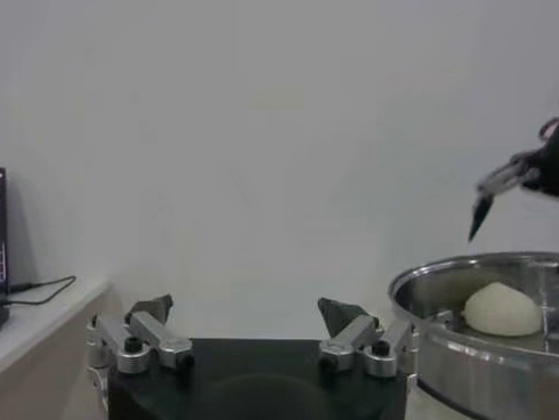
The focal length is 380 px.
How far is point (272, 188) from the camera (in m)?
0.71
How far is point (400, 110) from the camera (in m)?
0.67
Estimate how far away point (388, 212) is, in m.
0.69
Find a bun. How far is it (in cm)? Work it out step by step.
Pixel: (501, 309)
Edge pixels: (496, 335), (512, 287)
Size in pixels = √((512 - 496)² + (335 - 287)²) = 51 px
True size ≈ 6.5 cm
Distance from the camera = focal length × true size / size in pixels = 380 × 6.5 / 51 = 48.4 cm
